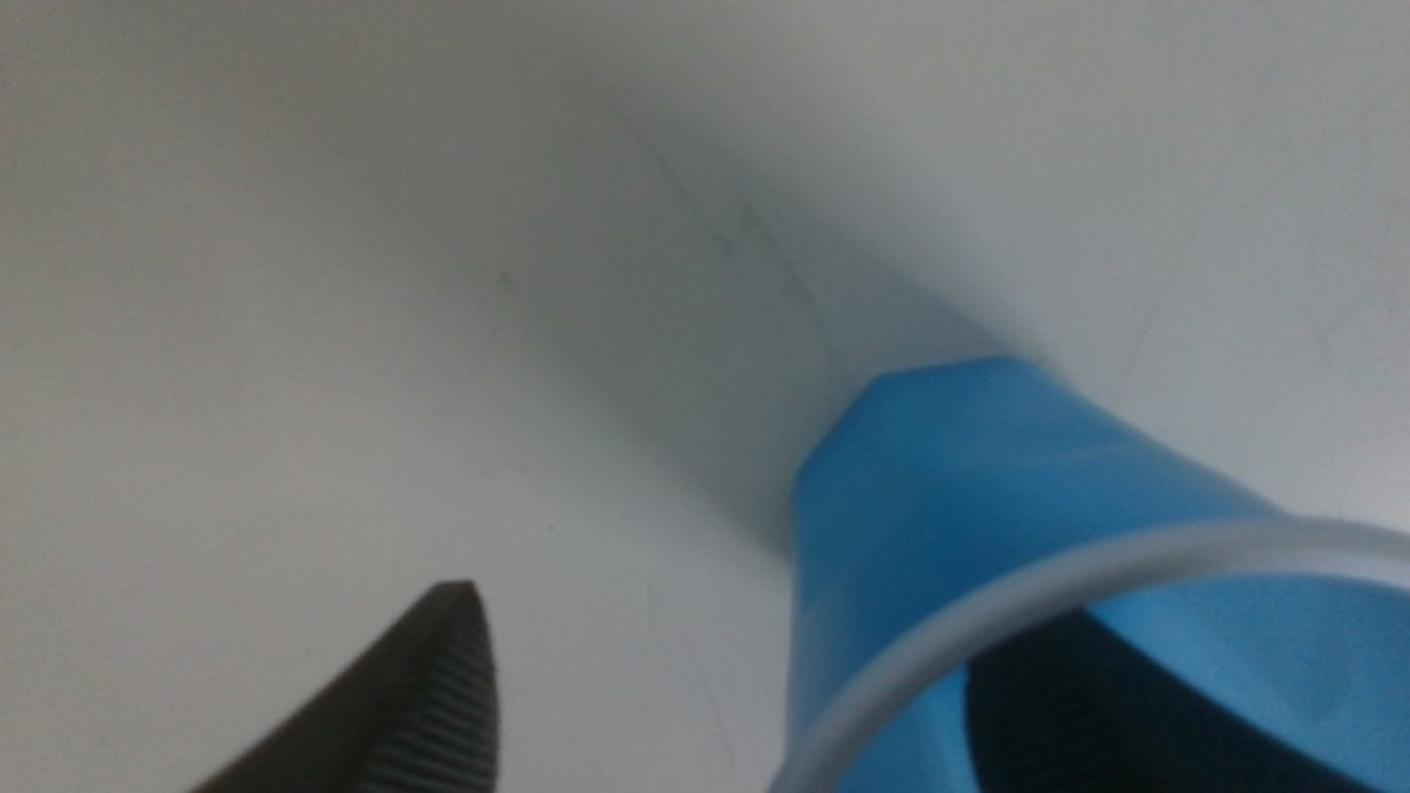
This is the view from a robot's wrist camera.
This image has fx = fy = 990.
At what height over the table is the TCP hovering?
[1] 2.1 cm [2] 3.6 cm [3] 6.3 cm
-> [2]
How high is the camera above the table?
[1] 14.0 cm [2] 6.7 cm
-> [1]
